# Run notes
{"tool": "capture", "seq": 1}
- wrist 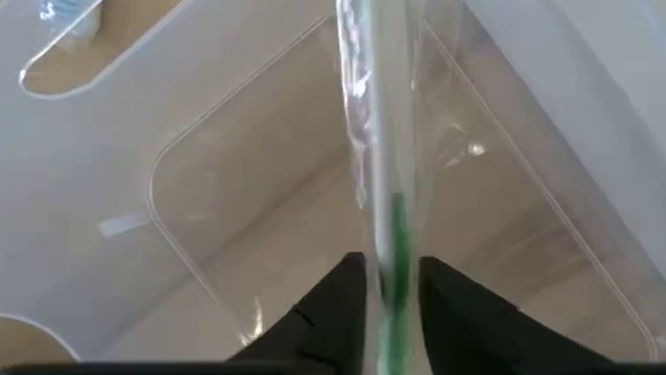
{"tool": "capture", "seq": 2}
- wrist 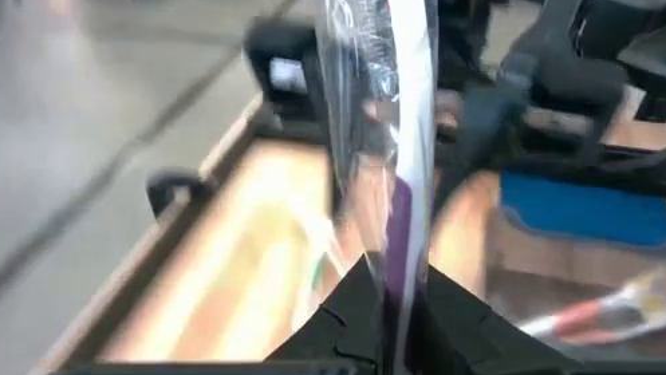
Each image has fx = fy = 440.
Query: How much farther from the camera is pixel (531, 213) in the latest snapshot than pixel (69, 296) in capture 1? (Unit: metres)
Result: 0.323m
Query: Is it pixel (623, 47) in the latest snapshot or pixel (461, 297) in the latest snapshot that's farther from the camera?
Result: pixel (623, 47) in the latest snapshot
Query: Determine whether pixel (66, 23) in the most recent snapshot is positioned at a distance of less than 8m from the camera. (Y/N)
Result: Y
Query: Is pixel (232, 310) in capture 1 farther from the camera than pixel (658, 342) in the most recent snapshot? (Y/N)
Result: N
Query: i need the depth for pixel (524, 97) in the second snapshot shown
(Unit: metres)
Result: 0.201m
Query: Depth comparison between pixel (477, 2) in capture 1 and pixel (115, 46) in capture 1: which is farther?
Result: pixel (115, 46) in capture 1
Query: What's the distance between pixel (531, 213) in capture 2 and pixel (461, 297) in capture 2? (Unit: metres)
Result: 0.463m
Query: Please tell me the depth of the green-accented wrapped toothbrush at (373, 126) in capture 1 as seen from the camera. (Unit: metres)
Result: 0.144m
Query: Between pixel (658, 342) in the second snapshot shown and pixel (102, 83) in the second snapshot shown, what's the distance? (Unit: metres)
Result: 2.882m
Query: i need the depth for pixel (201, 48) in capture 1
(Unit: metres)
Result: 0.152m
